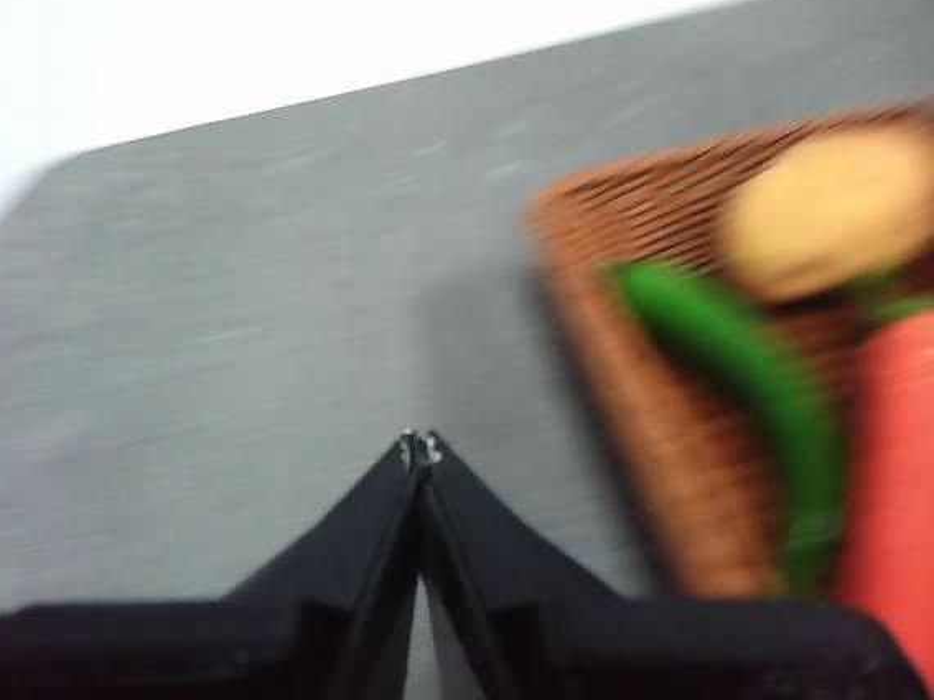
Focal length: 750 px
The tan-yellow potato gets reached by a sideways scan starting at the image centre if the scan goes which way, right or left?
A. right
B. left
A
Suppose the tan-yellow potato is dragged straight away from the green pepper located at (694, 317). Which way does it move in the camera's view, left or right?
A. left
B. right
B
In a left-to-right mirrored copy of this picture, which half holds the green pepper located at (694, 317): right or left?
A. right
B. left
B
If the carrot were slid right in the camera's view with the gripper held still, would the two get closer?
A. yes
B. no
B
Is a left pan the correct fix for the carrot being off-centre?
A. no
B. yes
A
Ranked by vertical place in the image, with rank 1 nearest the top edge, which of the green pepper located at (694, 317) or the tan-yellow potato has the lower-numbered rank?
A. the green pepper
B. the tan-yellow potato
B
